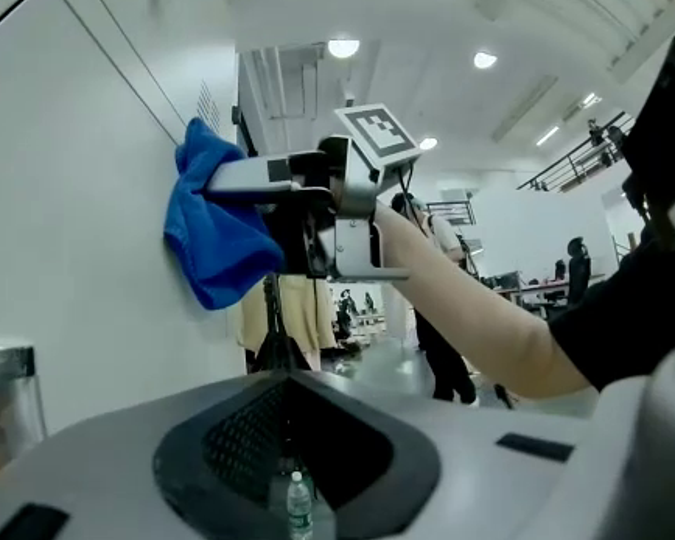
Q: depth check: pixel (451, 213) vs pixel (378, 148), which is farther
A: pixel (451, 213)
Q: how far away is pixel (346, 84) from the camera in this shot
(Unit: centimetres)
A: 368.4
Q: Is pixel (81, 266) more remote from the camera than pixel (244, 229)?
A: nope
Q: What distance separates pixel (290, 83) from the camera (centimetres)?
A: 346.2
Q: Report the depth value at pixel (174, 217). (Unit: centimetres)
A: 13.5
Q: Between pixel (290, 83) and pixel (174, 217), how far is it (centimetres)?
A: 475.0
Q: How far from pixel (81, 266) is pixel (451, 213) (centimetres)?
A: 744.1
